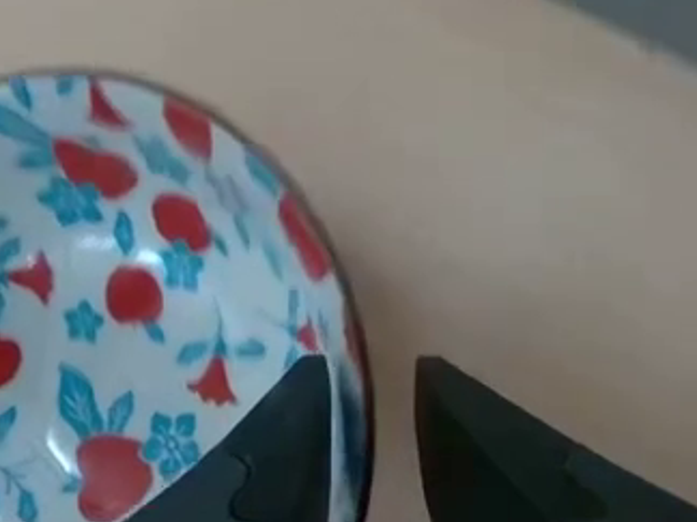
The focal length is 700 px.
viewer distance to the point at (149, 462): 5.6 in
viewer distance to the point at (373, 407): 6.1 in
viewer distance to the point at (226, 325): 5.5 in
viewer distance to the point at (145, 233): 5.6 in
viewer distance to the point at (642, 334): 5.6 in
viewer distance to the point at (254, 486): 2.6 in
